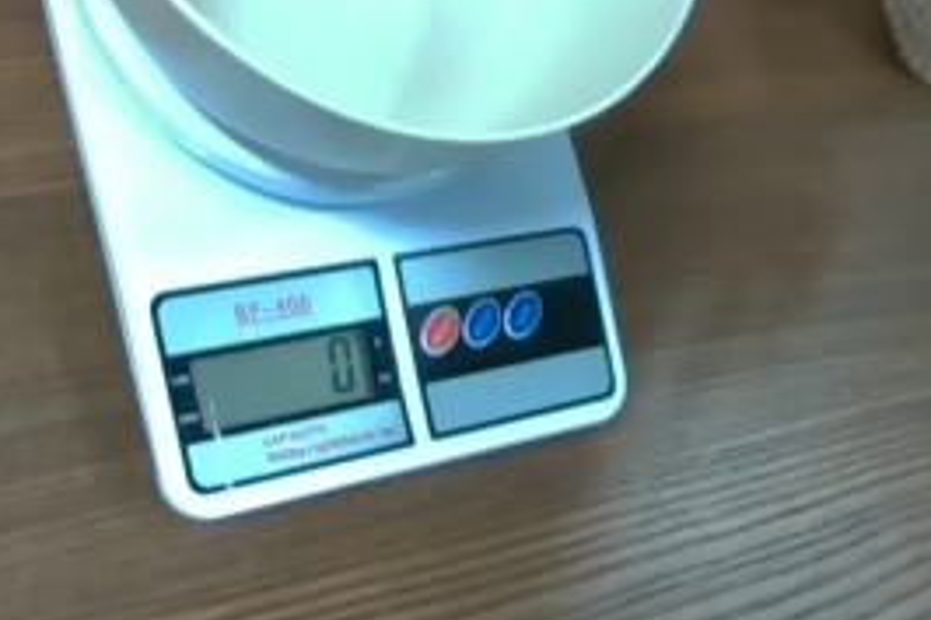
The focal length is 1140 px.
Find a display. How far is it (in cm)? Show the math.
Location: (264, 383)
Opposite edges: (199, 397), (367, 363)
Size in the image = √((367 - 199)² + (397 - 363)²) = 171 px
Physical size ≈ 4.9 cm
Distance from the camera = focal length × physical size / size in the image = 1140 × 4.9 / 171 = 32.7 cm
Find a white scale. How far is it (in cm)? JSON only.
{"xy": [365, 324], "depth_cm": 32.7}
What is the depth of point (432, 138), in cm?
25.0
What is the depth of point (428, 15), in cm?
32.6
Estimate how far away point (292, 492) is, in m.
0.32
